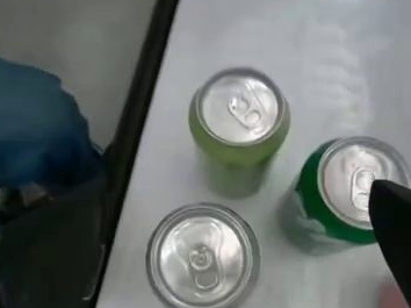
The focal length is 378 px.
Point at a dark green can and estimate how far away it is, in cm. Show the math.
Pixel: (338, 195)
Edge pixels: (320, 235), (377, 140)
Size in pixels = √((377 - 320)² + (235 - 140)²) = 111 px
Real size ≈ 6.5 cm
Depth = focal length · real size / size in pixels = 378 · 6.5 / 111 = 22.1 cm
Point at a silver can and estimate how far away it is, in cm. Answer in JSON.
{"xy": [203, 257], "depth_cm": 20.5}
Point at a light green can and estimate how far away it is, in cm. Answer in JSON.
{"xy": [238, 121], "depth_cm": 23.4}
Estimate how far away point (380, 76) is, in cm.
37.9
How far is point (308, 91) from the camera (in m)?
0.377
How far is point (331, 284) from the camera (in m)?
0.316
